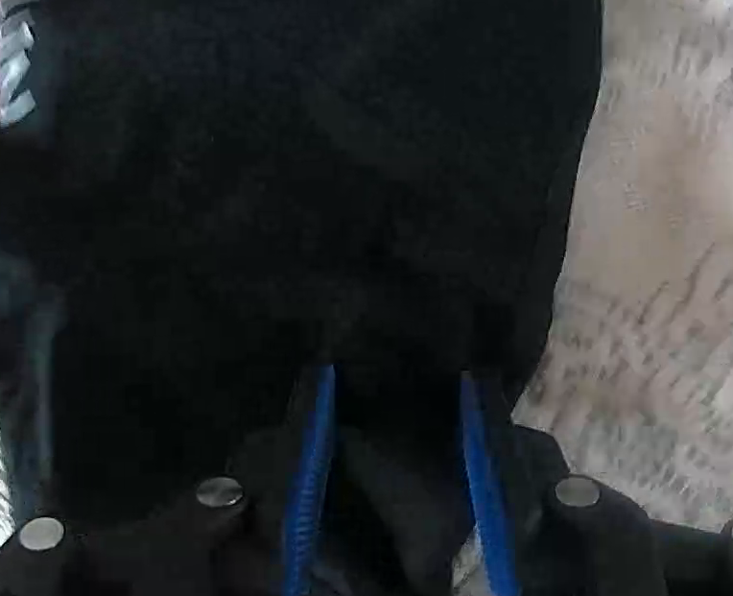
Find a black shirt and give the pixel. [221, 120]
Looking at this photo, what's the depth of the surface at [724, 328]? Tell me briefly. Approximately 11.9 cm.
